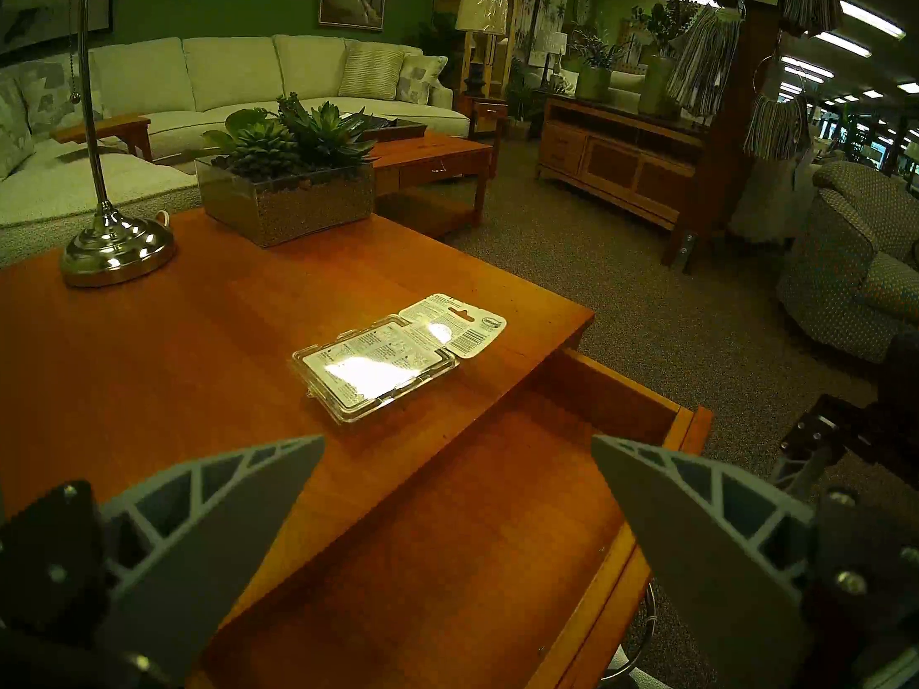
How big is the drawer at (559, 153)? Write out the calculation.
Real size: about 32.1 cm
Edges: (555, 169), (567, 127)
Size in pixels = sqrt((567 - 555)^2 + (169 - 127)^2) = 44 px
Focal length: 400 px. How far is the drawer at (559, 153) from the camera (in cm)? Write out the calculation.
Distance from the camera = focal length * real size / size in pixels = 400 * 32.1 / 44 = 291.8 cm
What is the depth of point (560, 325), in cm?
45.7
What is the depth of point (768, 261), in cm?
257.3
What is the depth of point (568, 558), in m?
0.34
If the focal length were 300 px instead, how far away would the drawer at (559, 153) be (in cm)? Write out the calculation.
Distance from the camera = focal length * real size / size in pixels = 300 * 32.1 / 44 = 218.9 cm
